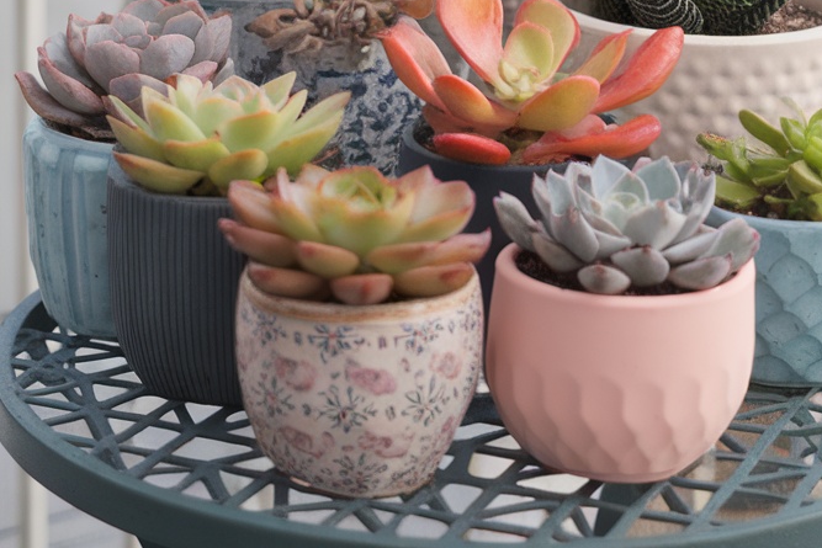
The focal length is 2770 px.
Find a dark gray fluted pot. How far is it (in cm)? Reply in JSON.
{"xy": [171, 292], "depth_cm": 101.8}
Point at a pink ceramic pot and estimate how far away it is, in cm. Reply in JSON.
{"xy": [618, 372], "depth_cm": 96.6}
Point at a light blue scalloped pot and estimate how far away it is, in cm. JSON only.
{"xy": [68, 225], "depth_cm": 107.7}
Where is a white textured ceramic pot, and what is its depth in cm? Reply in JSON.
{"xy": [741, 69], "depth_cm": 112.6}
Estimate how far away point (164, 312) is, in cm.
102.1
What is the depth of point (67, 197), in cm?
107.7
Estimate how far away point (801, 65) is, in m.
1.138
